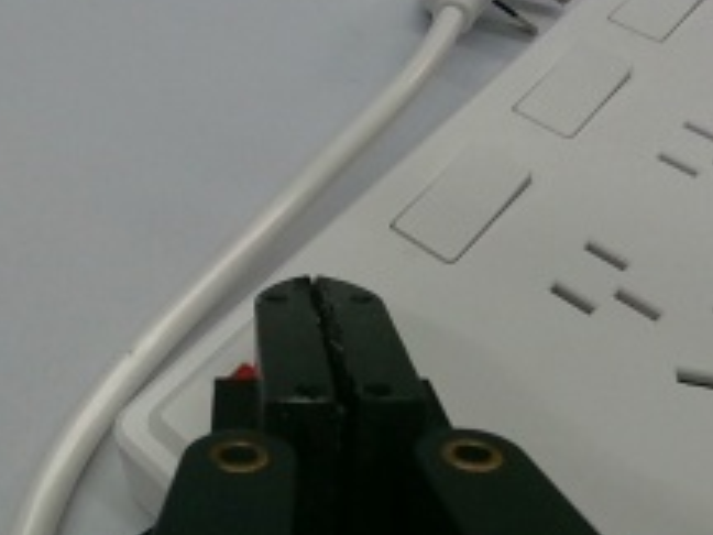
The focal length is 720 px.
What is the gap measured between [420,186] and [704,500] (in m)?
0.070

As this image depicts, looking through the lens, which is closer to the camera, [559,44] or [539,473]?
[539,473]

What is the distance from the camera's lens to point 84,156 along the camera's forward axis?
0.563 feet

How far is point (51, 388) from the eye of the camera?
13.3 centimetres

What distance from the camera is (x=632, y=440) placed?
0.115 m

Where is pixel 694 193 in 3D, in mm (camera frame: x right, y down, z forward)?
(64, -14, 149)

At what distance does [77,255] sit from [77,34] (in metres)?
0.083

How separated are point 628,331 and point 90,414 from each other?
0.094 m

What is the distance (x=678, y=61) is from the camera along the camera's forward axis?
0.574 ft

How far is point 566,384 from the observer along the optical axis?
0.119m

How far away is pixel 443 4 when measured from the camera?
190 mm

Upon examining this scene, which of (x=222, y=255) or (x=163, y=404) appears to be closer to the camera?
(x=163, y=404)

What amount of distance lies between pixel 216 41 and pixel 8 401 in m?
0.120

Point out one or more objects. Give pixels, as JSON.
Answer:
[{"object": "red switch", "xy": [245, 374]}]

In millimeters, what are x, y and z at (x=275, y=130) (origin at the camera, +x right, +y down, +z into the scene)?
(-21, -35, 184)

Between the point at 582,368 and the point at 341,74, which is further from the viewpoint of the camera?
the point at 341,74

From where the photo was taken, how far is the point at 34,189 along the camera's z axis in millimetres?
163

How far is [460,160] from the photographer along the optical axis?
0.483 feet
